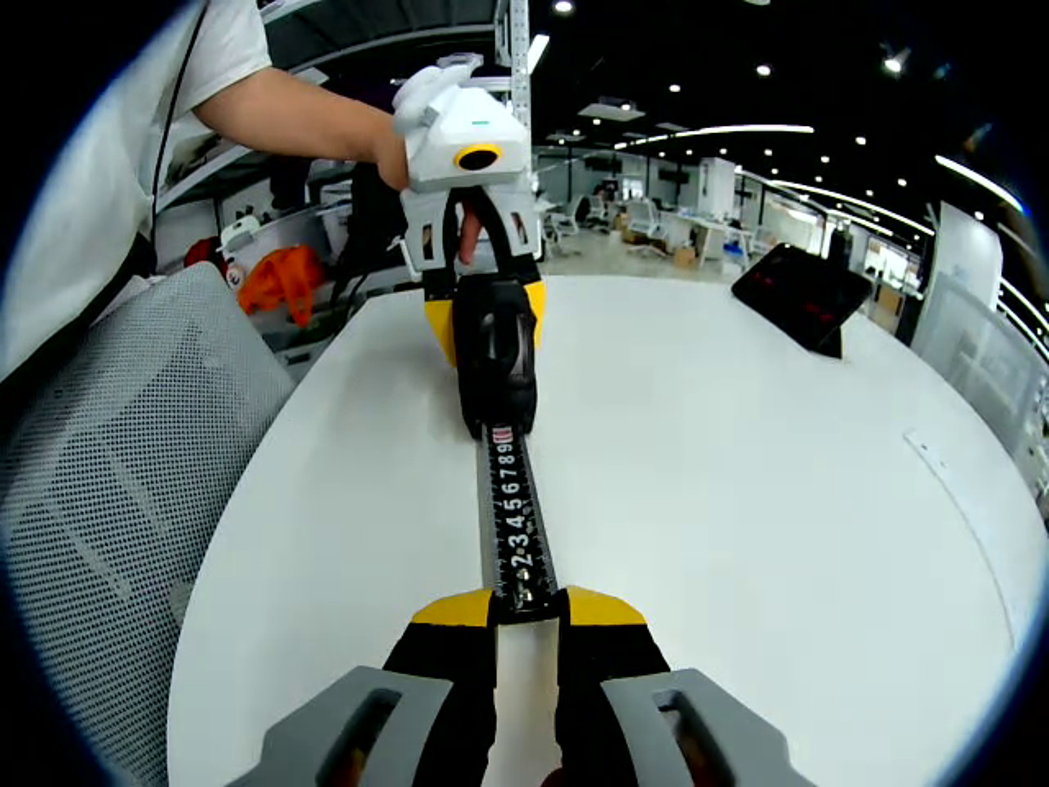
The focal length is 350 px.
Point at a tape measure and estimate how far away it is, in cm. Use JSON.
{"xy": [522, 566], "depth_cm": 12.5}
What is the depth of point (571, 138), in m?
4.148
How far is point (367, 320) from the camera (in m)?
0.388
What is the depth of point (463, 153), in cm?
14.7
